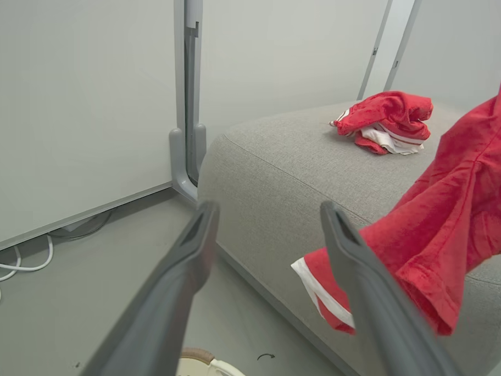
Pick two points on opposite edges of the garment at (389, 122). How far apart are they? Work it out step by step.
Actual span ≈ 14.7 cm
Edges: (331, 121), (423, 123)
Span in pixels = √((423 − 331)² + (123 − 121)²) = 92 px
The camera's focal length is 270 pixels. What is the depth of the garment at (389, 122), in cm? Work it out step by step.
Distance = focal length × actual span ÷ span in pixels = 270 × 14.7 ÷ 92 = 43.1 cm
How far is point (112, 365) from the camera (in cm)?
5.1
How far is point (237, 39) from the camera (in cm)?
74.1
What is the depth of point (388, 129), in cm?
44.3
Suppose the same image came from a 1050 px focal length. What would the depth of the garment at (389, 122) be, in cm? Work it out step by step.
Distance = focal length × actual span ÷ span in pixels = 1050 × 14.7 ÷ 92 = 167.8 cm
